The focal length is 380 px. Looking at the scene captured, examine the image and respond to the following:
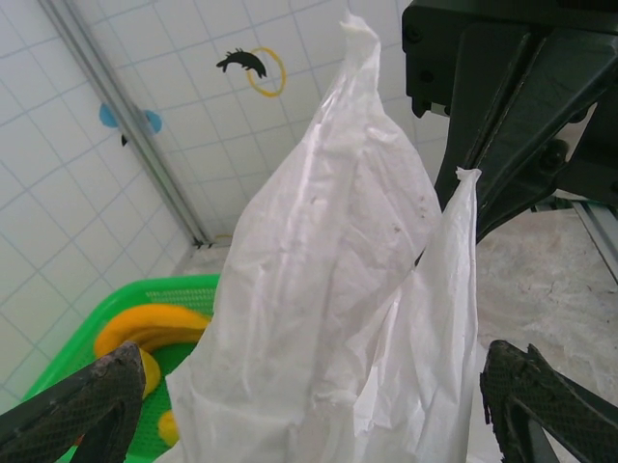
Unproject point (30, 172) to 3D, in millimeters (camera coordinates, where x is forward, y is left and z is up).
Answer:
(549, 407, 90)

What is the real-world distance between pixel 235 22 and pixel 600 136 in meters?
0.579

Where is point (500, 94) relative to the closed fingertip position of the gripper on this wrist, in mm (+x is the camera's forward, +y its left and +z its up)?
(18, -57, 75)

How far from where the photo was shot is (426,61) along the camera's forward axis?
15.1 centimetres

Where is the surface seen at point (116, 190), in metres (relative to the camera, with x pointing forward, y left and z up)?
(0.692, 0.352, 0.079)

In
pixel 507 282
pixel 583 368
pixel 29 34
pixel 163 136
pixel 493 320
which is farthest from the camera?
pixel 163 136

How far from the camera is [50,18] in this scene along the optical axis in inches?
23.63

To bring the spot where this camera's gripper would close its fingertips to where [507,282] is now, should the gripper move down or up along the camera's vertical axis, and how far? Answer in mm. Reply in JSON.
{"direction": "down", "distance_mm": 34}

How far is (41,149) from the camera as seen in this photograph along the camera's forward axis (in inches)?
22.30

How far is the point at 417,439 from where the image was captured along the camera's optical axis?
9.0 cm

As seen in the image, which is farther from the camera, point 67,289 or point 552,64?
point 67,289

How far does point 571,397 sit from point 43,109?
2.359 feet

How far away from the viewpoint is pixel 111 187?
0.683 meters

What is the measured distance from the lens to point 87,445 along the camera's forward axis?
0.081 metres

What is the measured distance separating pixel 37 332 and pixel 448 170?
620mm

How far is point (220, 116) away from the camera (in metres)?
0.694

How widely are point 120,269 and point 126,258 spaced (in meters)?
0.026

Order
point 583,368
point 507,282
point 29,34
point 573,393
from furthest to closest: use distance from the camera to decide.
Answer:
point 29,34 → point 507,282 → point 583,368 → point 573,393

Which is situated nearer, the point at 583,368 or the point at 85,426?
the point at 85,426

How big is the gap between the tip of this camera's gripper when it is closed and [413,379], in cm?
2.5

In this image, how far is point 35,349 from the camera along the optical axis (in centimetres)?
52.8

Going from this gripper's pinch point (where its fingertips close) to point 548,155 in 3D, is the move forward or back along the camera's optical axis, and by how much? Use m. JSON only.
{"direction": "forward", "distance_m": 0.041}

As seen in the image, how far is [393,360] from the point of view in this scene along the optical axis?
9.9 centimetres

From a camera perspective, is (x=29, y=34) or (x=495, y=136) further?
(x=29, y=34)

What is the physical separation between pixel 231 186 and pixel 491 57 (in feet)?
2.331

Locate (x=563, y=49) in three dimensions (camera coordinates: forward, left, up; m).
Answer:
(0.109, -0.074, 0.053)

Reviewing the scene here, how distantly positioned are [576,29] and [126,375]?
15.4cm
